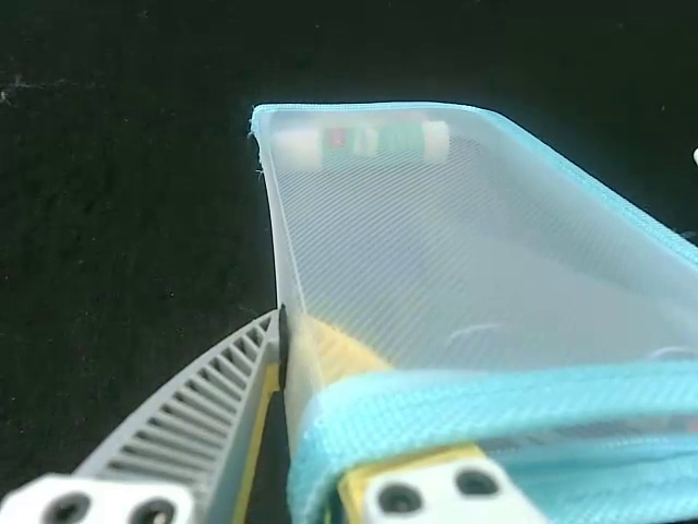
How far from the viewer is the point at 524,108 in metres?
0.288

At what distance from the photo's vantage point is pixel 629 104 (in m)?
0.291

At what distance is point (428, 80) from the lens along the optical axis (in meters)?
0.292

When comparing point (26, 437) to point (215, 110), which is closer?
point (26, 437)

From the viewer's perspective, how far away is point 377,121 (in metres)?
0.267

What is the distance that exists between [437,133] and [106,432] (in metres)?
0.218

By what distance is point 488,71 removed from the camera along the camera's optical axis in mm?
296

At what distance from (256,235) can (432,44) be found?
0.526 feet

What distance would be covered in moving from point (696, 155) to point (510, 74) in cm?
11.3

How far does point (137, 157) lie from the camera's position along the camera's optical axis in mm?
268

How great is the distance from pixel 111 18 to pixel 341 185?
18.2 centimetres

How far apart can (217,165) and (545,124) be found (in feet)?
0.611

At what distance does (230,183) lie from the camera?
265 mm

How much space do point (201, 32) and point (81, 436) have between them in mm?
229

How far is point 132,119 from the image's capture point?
10.89 inches

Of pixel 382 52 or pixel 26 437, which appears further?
pixel 382 52

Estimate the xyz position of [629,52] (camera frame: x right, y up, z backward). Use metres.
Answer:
(0.179, 0.124, -0.304)

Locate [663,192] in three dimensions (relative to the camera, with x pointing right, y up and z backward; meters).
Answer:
(0.179, 0.034, -0.272)

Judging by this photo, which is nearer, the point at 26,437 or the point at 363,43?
the point at 26,437

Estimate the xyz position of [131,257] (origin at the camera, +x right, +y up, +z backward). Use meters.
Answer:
(-0.103, -0.001, -0.249)

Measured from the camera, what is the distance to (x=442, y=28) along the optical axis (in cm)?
30.6
